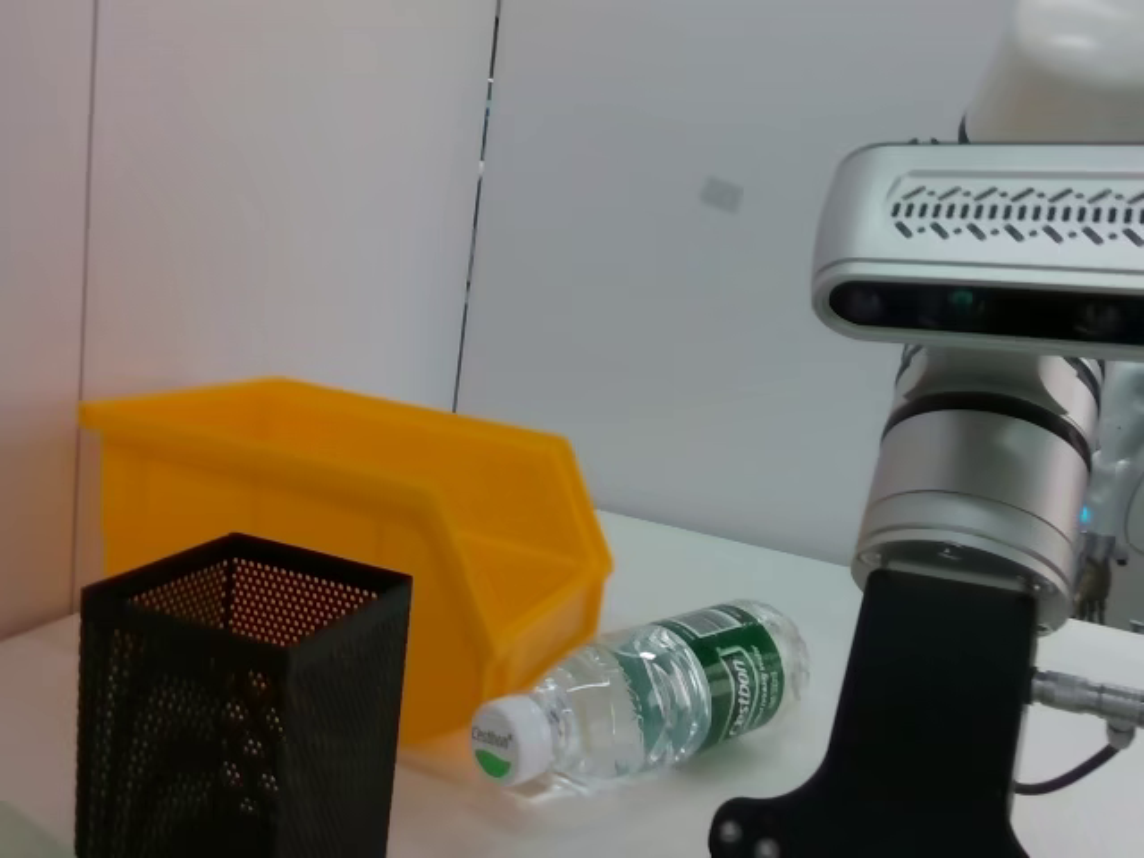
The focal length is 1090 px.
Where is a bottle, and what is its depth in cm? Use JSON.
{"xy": [637, 696], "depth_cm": 44.0}
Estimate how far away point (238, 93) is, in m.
0.610
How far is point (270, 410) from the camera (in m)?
0.602
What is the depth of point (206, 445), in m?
0.469
